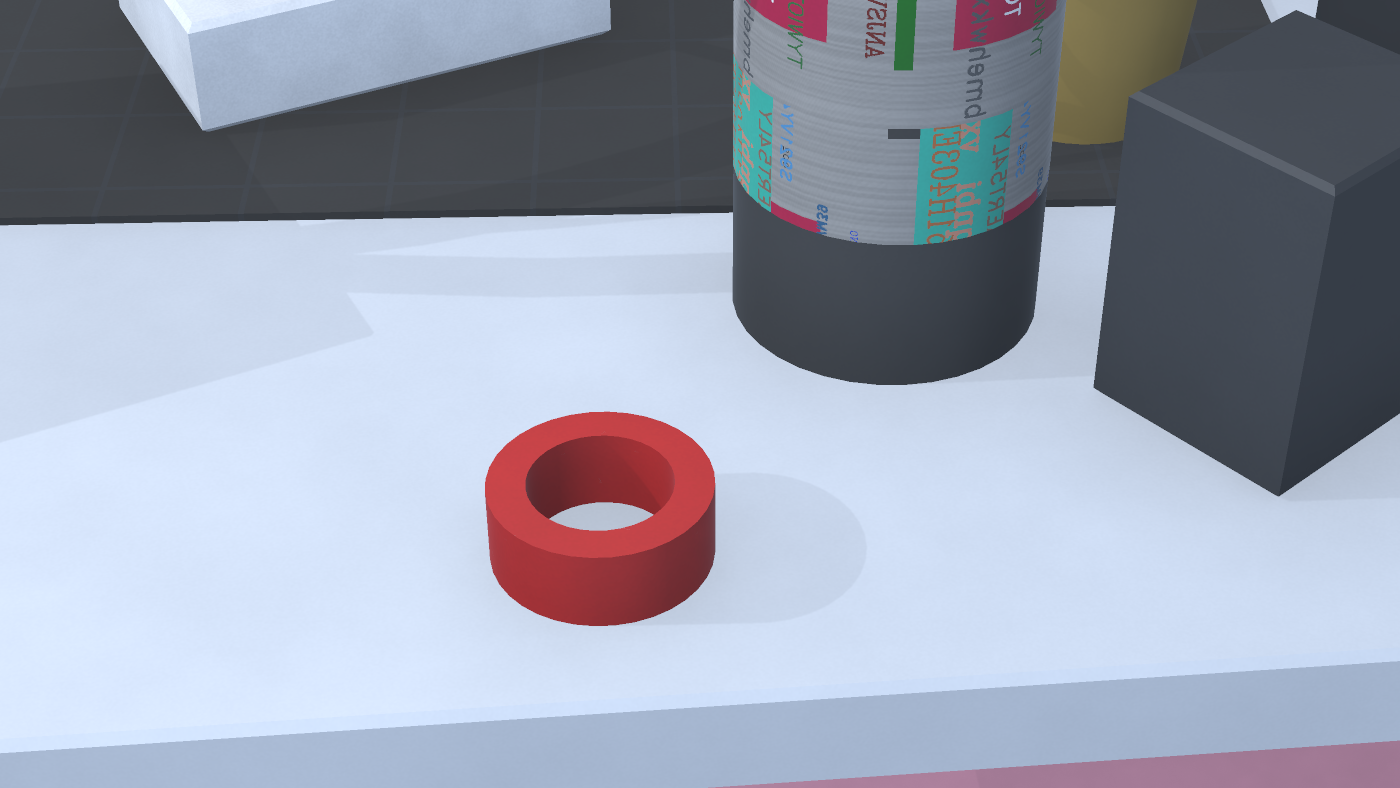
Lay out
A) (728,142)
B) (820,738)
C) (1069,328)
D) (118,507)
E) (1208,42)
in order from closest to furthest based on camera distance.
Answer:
(820,738) → (118,507) → (1069,328) → (728,142) → (1208,42)

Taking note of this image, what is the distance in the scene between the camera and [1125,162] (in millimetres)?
519

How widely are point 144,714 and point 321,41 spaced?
239 millimetres

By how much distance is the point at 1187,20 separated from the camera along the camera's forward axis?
0.633m

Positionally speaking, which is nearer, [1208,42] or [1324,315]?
[1324,315]

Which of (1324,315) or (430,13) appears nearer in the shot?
(1324,315)

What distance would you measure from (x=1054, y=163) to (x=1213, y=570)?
6.45 inches

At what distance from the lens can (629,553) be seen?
1.587 ft

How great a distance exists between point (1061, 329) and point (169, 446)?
0.216m

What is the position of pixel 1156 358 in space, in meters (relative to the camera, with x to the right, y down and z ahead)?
(0.104, -0.008, 0.537)

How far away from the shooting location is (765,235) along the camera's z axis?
554mm

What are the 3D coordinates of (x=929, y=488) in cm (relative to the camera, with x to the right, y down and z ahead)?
(5.2, 2.1, 53.0)

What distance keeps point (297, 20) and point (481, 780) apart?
0.818 ft

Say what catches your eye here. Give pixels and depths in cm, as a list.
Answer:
- block (1260, 251): 49.9 cm

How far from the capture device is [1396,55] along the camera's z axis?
521mm

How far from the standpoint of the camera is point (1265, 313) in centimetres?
50.5

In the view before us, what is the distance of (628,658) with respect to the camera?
0.486m

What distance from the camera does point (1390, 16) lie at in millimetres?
629
